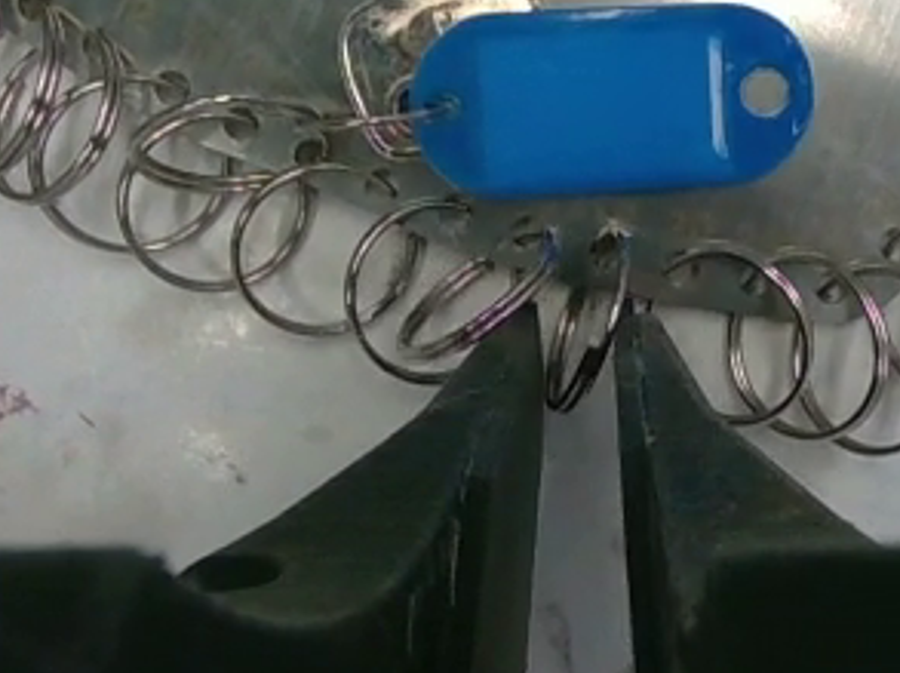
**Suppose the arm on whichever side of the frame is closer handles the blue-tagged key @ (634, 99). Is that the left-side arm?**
no

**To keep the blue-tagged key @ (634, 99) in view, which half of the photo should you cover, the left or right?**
left

